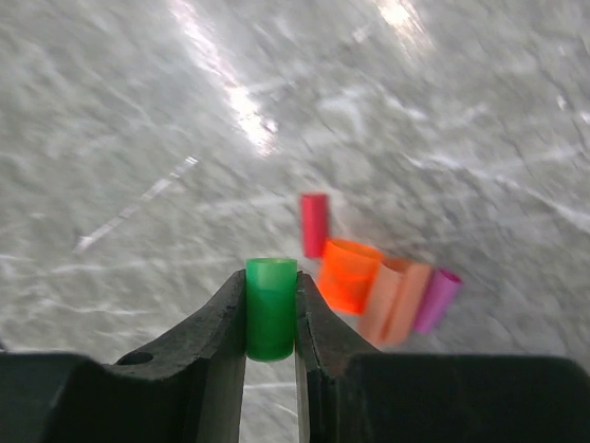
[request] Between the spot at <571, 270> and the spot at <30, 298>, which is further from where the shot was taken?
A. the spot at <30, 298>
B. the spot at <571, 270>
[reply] A.
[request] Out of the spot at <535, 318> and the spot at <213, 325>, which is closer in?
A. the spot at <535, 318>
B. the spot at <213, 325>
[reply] B.
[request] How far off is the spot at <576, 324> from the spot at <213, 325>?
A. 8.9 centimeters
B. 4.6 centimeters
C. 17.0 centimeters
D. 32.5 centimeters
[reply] C.
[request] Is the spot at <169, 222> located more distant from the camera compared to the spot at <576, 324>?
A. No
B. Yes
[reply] B.
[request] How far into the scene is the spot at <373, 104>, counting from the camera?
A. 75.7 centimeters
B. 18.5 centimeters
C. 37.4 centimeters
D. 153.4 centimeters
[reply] B.
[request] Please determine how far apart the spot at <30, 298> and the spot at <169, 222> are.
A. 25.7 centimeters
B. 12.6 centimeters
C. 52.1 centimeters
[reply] B.
